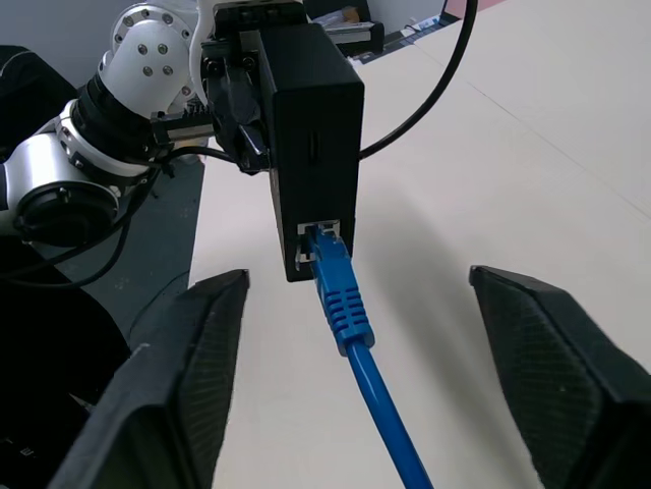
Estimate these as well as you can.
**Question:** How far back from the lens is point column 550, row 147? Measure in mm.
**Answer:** 372 mm

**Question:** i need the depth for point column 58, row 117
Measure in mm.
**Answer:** 262 mm

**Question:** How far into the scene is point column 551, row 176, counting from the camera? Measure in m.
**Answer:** 0.35 m

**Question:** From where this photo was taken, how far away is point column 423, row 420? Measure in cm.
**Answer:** 24 cm

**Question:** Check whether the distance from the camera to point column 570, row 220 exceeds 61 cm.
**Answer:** no

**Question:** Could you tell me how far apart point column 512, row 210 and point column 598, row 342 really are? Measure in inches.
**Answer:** 12 in

